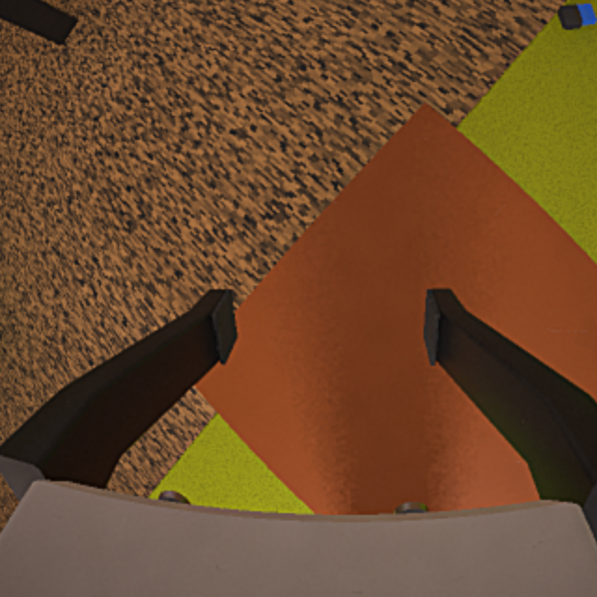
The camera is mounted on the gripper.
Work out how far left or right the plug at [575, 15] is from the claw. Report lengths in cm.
right 20.9 cm
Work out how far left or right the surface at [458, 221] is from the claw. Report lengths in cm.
right 9.6 cm
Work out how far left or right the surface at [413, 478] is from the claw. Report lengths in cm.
right 6.1 cm
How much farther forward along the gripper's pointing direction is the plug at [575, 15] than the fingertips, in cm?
25.9 cm
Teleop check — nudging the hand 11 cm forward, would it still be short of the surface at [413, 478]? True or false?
true
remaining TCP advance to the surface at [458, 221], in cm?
23.4 cm
